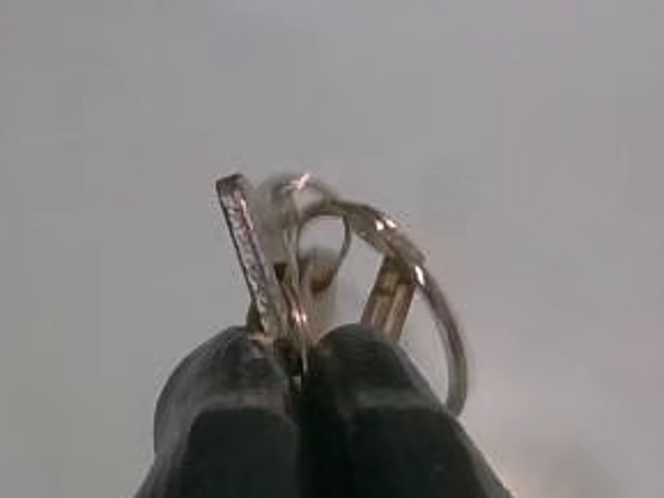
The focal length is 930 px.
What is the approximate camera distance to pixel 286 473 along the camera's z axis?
0.230 ft

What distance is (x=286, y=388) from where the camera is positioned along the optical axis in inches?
3.41

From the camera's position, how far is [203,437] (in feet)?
0.237

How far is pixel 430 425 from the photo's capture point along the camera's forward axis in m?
0.074

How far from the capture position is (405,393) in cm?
8.1

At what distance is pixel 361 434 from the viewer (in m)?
0.074

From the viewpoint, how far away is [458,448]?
72mm

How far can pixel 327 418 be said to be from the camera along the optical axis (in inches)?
3.15

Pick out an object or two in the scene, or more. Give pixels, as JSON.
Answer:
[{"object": "keys", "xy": [329, 262]}]
